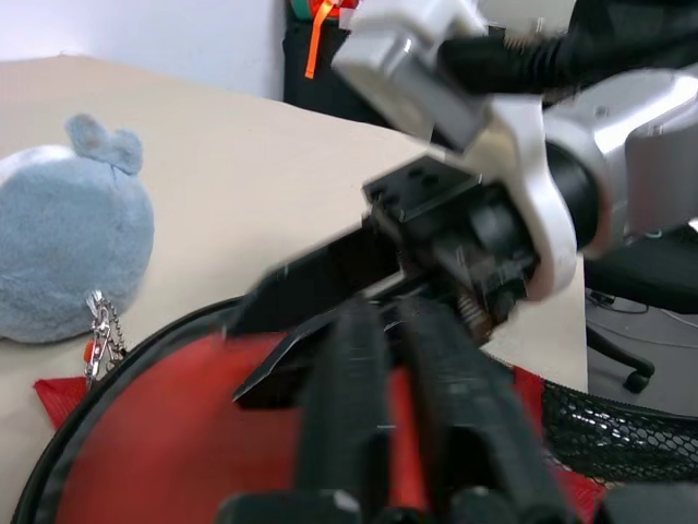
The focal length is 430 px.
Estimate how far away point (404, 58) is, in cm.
10.6
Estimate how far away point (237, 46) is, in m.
1.00
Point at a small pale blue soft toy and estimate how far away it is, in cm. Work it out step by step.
Position in the image: (76, 212)
Edge pixels: (76, 116), (76, 334)
Size in pixels = 334 − 116 = 218 px
True size ≈ 10.0 cm
Distance = focal length × true size / size in pixels = 430 × 10.0 / 218 = 19.7 cm
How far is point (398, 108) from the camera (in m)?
0.12
